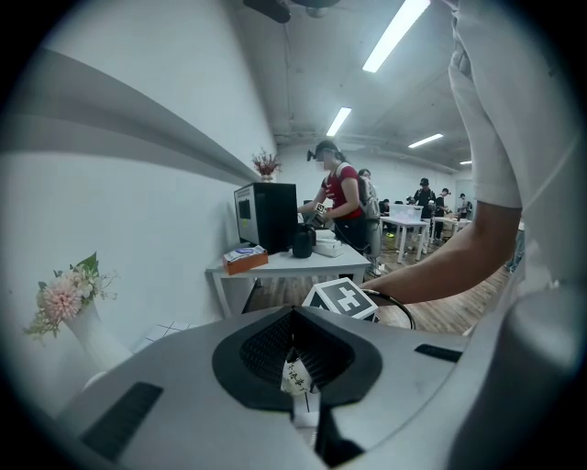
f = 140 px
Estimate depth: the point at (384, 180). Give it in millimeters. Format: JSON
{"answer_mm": 3964}
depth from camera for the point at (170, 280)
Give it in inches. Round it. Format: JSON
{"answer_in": 20}
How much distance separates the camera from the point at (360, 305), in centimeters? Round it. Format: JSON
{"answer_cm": 15}
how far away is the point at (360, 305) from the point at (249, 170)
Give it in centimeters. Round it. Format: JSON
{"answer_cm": 153}
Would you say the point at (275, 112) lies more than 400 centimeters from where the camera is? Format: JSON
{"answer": false}
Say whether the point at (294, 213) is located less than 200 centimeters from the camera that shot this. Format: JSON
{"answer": true}
